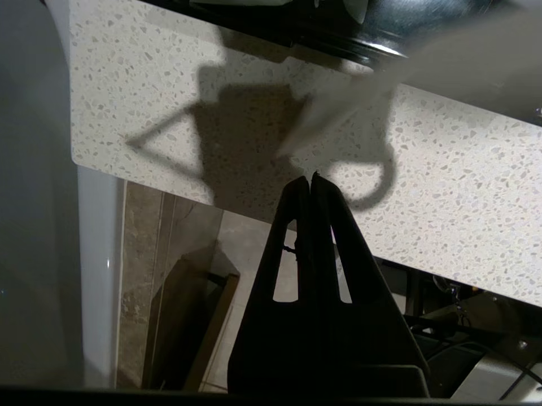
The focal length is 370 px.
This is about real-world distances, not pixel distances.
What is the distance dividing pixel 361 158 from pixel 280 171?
0.183 feet

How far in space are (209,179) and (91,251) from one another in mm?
472

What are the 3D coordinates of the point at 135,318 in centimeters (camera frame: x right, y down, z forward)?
(-27.1, 23.3, 73.6)

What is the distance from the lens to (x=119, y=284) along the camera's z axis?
2.269 feet

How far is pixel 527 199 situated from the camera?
236 millimetres

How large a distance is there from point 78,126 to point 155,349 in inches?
28.97

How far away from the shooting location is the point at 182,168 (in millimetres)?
268

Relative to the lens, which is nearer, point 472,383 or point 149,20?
point 149,20

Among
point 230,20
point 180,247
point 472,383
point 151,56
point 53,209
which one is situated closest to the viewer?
point 230,20

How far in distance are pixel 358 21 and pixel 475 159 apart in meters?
0.114

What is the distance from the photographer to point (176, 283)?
895 mm

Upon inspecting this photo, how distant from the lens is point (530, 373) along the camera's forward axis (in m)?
0.398

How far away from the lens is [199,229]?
0.978 metres

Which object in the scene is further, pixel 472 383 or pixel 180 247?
pixel 180 247

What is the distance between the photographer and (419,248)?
0.265 metres

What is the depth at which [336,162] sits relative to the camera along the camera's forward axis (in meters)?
0.249

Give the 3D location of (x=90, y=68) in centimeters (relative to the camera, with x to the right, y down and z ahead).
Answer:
(-11.9, -8.8, 24.4)

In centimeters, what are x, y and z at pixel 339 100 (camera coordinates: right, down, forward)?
(4.3, -6.4, 22.9)

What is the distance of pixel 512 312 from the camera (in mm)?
489

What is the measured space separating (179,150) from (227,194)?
0.046 metres

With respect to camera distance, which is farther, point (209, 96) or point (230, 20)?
point (209, 96)

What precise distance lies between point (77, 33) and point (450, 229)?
0.279 meters

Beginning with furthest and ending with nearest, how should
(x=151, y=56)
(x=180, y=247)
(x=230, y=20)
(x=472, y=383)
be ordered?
(x=180, y=247), (x=472, y=383), (x=151, y=56), (x=230, y=20)
